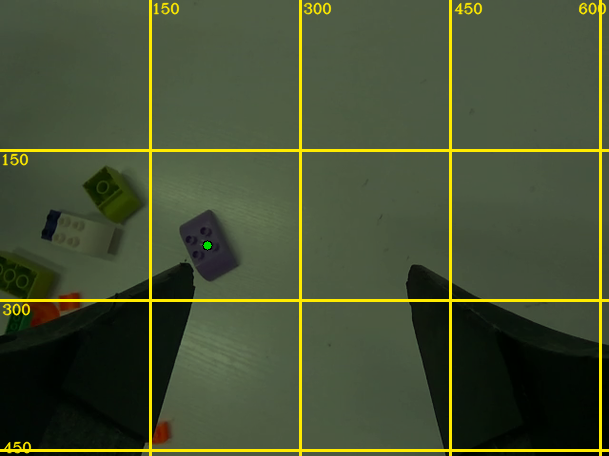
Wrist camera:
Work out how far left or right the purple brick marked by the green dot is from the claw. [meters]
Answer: left: 0.091m
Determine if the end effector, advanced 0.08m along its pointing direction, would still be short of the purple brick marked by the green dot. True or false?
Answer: true
